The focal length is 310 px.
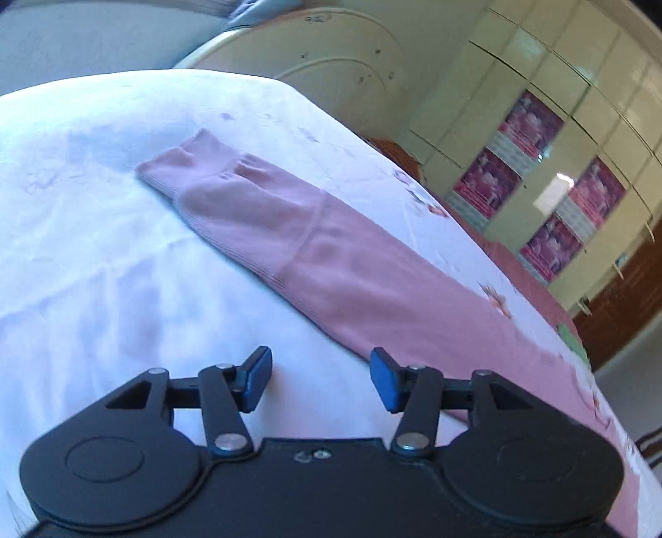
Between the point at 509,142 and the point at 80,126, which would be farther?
the point at 509,142

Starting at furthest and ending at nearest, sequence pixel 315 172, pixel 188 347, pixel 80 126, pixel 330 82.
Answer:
1. pixel 330 82
2. pixel 315 172
3. pixel 80 126
4. pixel 188 347

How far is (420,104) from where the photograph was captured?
6.392 ft

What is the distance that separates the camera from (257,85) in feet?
1.097

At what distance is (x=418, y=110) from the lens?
203.0cm

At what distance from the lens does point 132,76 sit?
0.207 meters

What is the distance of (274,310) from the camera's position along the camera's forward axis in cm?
16.0

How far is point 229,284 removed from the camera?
15.5 centimetres

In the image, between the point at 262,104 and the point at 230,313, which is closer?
the point at 230,313

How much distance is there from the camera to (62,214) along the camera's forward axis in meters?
0.114

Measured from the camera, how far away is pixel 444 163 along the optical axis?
83.63 inches

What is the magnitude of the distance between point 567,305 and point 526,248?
0.638 metres

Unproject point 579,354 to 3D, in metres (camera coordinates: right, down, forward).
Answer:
(1.347, 0.372, 1.177)

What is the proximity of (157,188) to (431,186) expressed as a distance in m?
2.388

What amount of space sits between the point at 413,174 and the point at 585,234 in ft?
5.187

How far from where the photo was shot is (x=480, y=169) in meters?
2.012

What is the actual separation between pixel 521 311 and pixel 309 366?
34.0cm

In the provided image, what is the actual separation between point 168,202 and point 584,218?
263.4cm

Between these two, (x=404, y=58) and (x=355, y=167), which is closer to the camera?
(x=355, y=167)

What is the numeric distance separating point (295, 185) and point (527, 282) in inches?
66.81

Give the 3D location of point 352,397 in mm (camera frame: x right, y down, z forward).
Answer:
(15, 57, 148)

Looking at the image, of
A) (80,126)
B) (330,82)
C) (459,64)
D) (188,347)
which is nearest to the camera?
(188,347)

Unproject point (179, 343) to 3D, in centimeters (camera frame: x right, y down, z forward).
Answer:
(-6.0, 2.5, 11.9)
